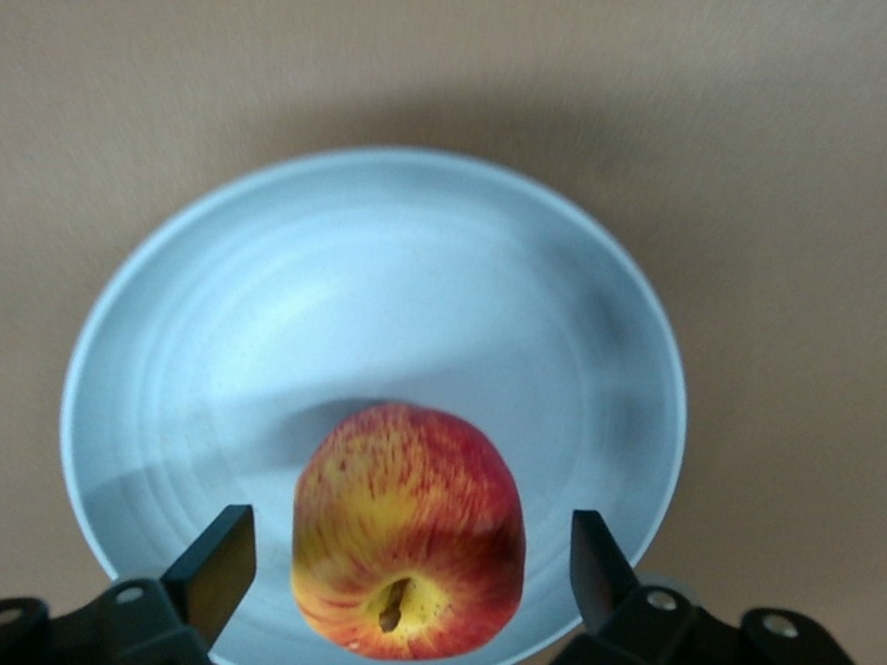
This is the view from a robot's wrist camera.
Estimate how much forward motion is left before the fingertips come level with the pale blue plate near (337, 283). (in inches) 0.4 in
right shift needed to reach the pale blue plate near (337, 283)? no
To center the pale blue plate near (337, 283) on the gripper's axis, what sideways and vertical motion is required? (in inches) 1.0 in left and 3.1 in up
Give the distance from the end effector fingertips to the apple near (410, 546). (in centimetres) 2.9 cm
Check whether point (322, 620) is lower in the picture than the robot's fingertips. yes
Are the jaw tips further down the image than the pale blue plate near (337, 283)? yes
